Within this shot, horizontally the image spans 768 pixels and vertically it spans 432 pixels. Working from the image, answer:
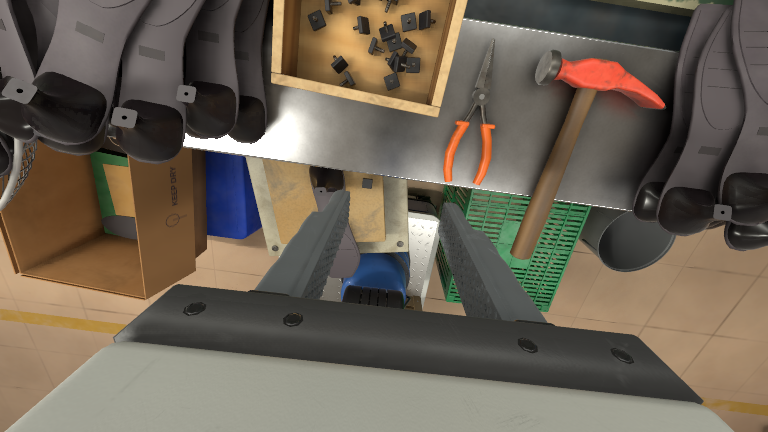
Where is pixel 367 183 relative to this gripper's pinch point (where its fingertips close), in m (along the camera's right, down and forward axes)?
(-0.033, -0.046, 0.220)

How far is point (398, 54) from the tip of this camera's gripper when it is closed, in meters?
0.194

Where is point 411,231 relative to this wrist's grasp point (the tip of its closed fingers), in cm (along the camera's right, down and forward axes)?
(8.3, 5.4, 72.8)

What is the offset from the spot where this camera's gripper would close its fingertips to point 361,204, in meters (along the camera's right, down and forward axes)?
(-0.044, -0.016, 0.251)

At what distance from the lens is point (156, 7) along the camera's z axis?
0.243m

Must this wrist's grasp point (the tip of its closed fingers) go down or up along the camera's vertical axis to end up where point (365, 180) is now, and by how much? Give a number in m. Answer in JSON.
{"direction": "up", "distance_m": 0.050}

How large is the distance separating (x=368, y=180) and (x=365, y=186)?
10 millimetres

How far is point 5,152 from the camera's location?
294mm

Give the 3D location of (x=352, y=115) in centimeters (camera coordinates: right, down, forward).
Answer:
(-3.8, -12.2, 34.6)

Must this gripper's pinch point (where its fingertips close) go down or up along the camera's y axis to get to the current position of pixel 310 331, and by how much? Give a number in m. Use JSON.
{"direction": "down", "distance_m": 0.030}

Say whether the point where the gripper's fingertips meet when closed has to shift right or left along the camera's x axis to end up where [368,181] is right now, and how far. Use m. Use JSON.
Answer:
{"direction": "left", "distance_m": 0.031}

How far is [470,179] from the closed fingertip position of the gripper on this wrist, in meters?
0.200

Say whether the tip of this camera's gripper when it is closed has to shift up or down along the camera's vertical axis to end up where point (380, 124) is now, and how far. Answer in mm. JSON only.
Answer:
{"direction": "up", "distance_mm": 109}

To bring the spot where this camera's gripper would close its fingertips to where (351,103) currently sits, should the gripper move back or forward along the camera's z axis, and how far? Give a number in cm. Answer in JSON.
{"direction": "forward", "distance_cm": 13.3}

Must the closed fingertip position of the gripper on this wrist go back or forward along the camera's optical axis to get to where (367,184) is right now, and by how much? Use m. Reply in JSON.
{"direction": "forward", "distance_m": 0.221}

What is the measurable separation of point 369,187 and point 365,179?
14 millimetres

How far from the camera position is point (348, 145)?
36.0 centimetres

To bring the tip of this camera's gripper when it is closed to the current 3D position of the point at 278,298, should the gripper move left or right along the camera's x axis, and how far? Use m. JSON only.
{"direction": "left", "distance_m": 0.036}

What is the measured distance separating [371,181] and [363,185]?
0.014 m

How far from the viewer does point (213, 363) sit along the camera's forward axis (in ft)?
0.183
